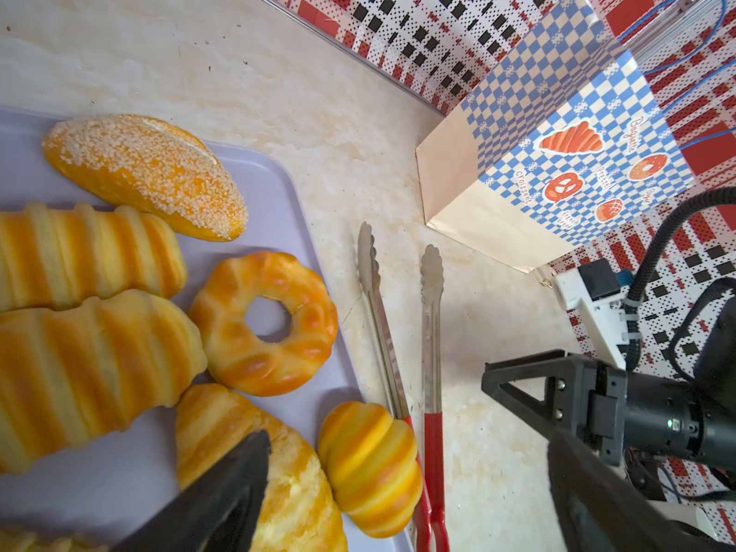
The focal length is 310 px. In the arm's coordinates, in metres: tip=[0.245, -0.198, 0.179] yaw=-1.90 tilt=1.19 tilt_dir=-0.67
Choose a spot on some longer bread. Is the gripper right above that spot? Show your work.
Longer bread: pixel (290, 477)
Going straight down, the gripper lands at: (237, 480)
Offset right in the image ≈ 0.015 m
Offset up in the image ≈ 0.000 m
Image right, in the arm's axes = (cos(yaw), sin(yaw)) = (cos(-1.90), sin(-1.90)) = (-0.323, -0.946)
Image up, in the arm's axes = (-sin(yaw), cos(yaw)) = (0.946, -0.323)
Move = offset right × image right + offset up × image up = 0.015 × (-0.323, -0.946) + 0.000 × (0.946, -0.323) = (-0.005, -0.014) m
New position = tip + move = (0.245, -0.198) + (-0.005, -0.014) = (0.240, -0.212) m
Distance to move = √((-0.005)² + (-0.014)²) = 0.015 m
Lined up (within 0.02 m)? 0.015 < 0.02, so yes
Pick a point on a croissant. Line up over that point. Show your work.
Croissant: pixel (371, 463)
Going straight down, the gripper lands at: (237, 480)
Offset right in the image ≈ 0.070 m
Offset up in the image ≈ 0.008 m
Image right, in the arm's axes = (cos(yaw), sin(yaw)) = (cos(-1.90), sin(-1.90)) = (-0.323, -0.946)
Image up, in the arm's axes = (-sin(yaw), cos(yaw)) = (0.946, -0.323)
Move = offset right × image right + offset up × image up = 0.070 × (-0.323, -0.946) + 0.008 × (0.946, -0.323) = (-0.015, -0.069) m
New position = tip + move = (0.245, -0.198) + (-0.015, -0.069) = (0.230, -0.267) m
Distance to move = √((-0.015)² + (-0.069)²) = 0.071 m
Lined up before moving (within 0.02 m)? 0.071 ≥ 0.02, so no
